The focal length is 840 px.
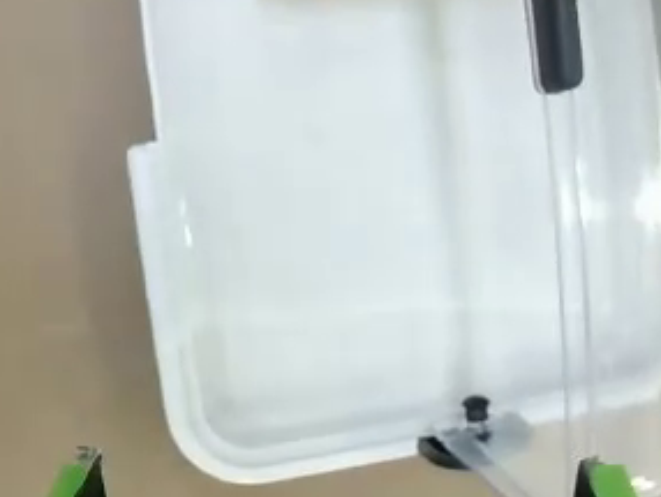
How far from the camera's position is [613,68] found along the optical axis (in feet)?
0.823

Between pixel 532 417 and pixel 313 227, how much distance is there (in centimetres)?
16.3

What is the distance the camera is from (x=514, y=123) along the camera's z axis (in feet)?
1.437

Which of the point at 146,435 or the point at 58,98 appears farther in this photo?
the point at 146,435

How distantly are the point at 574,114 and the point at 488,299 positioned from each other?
20.7 centimetres

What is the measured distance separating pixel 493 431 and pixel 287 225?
0.482ft

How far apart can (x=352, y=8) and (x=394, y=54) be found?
0.032m

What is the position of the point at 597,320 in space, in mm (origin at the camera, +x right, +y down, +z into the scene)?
(89, 24, 269)

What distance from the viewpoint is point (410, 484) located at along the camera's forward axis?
0.470m

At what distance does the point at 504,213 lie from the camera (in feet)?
1.455

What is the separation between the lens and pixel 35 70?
0.398 metres

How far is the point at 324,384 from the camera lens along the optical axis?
1.432 ft

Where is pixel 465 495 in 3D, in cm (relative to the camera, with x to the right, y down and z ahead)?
(8.0, 14.6, 47.8)

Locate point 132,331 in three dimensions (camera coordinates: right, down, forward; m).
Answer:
(-0.102, 0.043, 0.426)

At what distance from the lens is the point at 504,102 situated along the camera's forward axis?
17.15 inches

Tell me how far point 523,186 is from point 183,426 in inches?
8.58

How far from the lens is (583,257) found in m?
0.261

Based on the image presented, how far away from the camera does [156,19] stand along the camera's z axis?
39.5cm

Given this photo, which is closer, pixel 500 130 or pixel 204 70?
pixel 204 70

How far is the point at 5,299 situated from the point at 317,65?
7.87 inches
